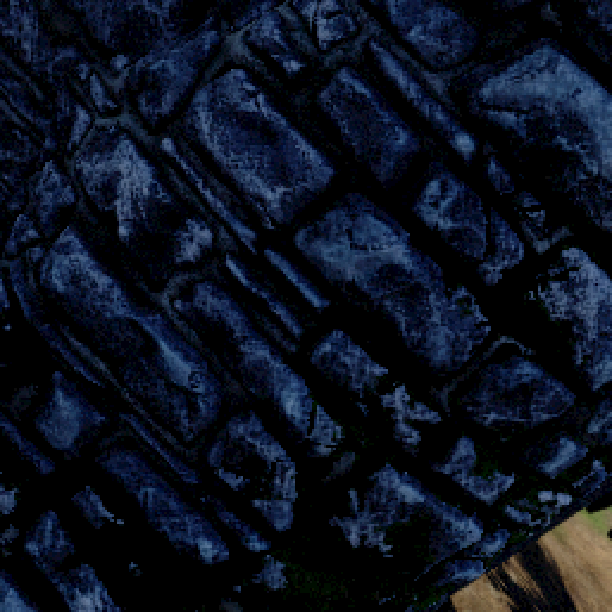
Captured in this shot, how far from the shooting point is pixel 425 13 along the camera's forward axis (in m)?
3.65

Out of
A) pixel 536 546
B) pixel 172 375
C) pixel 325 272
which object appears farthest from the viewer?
pixel 536 546

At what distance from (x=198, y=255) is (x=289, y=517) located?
1.47 meters

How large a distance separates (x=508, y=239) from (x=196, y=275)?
1.57m

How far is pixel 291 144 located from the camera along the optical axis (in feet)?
12.3

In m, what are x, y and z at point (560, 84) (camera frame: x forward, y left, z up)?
(3.43, -1.12, 0.96)

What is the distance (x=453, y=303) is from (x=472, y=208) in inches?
17.7

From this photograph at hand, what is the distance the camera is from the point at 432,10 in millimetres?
3644

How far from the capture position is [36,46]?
4776 millimetres

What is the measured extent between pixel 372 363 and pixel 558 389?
93 cm

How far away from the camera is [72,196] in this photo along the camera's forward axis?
4.36 m

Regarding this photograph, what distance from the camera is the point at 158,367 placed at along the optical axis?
404 cm

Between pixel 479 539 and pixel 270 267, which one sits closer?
pixel 270 267

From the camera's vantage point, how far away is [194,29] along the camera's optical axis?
14.6 ft

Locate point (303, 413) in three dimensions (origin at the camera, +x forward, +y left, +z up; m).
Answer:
(3.84, 0.02, -0.56)

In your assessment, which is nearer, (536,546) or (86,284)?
(86,284)

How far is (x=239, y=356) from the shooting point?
3.93 meters

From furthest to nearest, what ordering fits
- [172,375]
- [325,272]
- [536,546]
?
[536,546]
[172,375]
[325,272]

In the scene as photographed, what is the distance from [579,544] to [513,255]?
67.0 feet

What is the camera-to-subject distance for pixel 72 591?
438 centimetres

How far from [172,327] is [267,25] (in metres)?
1.58

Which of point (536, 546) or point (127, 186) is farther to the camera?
point (536, 546)

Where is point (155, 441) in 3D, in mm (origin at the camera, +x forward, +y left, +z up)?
(4129, 826, -755)
